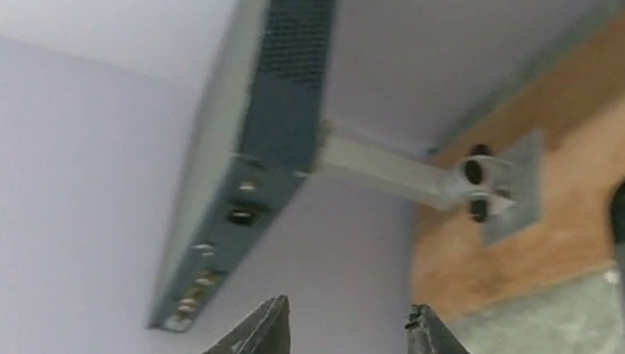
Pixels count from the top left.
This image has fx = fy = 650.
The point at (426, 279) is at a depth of 31 inches.
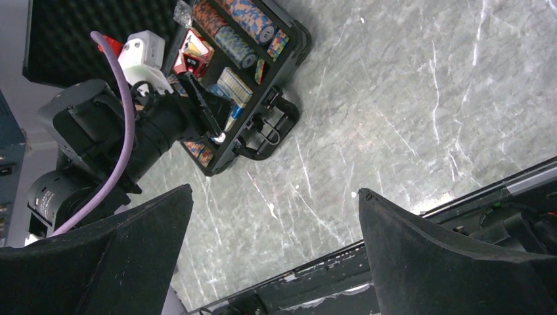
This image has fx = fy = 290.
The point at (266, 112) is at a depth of 19 inches.
